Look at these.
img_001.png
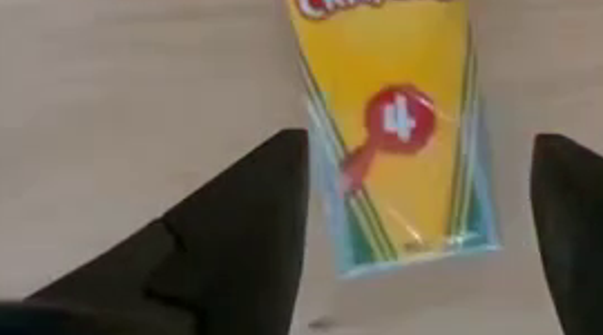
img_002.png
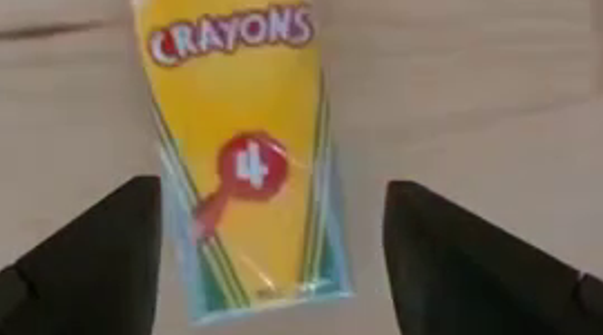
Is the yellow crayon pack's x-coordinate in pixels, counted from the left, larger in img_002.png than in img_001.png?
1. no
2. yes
1
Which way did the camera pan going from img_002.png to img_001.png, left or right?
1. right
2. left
2
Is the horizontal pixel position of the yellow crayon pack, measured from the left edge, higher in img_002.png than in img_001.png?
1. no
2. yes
1
